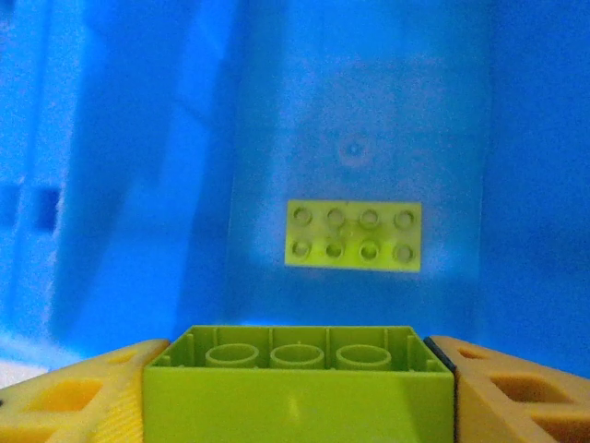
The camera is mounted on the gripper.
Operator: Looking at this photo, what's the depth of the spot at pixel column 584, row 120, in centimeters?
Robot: 10.3 cm
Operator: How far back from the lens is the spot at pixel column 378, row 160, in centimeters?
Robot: 18.3 cm
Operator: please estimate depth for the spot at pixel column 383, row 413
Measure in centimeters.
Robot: 7.1 cm
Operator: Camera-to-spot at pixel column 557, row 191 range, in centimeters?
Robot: 11.4 cm
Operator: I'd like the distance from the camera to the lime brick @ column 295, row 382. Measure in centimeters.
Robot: 7.2 cm
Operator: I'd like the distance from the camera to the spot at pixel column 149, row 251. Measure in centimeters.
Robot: 12.4 cm
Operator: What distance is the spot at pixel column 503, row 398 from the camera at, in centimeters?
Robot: 6.1 cm
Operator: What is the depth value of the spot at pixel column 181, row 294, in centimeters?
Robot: 14.7 cm
